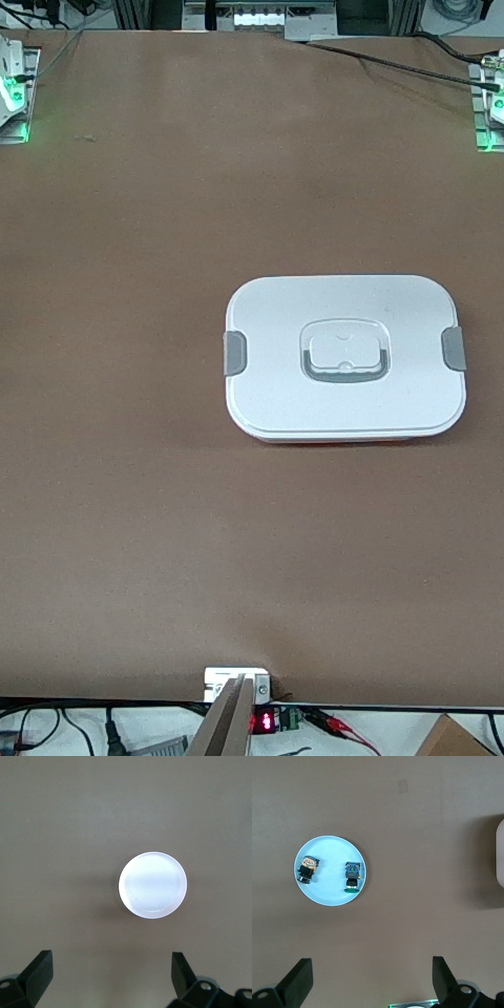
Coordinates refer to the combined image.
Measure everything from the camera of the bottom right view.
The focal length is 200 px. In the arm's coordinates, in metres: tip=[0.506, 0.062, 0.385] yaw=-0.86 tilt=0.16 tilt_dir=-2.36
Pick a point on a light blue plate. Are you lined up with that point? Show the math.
Light blue plate: pixel (330, 896)
Going straight down, the gripper lands at: (380, 870)
Offset right in the picture ~ -0.137 m
Offset up in the picture ~ -0.069 m
Picture right, in the arm's axes = (cos(yaw), sin(yaw)) = (cos(-0.86), sin(-0.86)) = (0.652, -0.758)
Picture up, in the arm's axes = (-sin(yaw), cos(yaw)) = (0.758, 0.652)
Move = offset right * picture right + offset up * picture up = -0.137 * (0.652, -0.758) + (-0.069) * (0.758, 0.652) = (-0.142, 0.059) m
New position = tip + move = (0.506, 0.062) + (-0.142, 0.059) = (0.364, 0.121) m
Distance to move = sqrt((-0.142)**2 + 0.059**2) = 0.154 m
Lined up (within 0.02 m)? 0.154 >= 0.02, so no
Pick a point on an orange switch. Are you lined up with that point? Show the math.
Orange switch: pixel (307, 867)
Going straight down, the gripper lands at: (380, 870)
Offset right in the picture ~ -0.184 m
Offset up in the picture ~ 0.017 m
Picture right, in the arm's axes = (cos(yaw), sin(yaw)) = (cos(-0.86), sin(-0.86)) = (0.652, -0.758)
Picture up, in the arm's axes = (-sin(yaw), cos(yaw)) = (0.758, 0.652)
Move = offset right * picture right + offset up * picture up = -0.184 * (0.652, -0.758) + 0.017 * (0.758, 0.652) = (-0.107, 0.151) m
New position = tip + move = (0.506, 0.062) + (-0.107, 0.151) = (0.399, 0.213) m
Distance to move = sqrt((-0.107)**2 + 0.151**2) = 0.185 m
Lined up (within 0.02 m)? 0.185 >= 0.02, so no
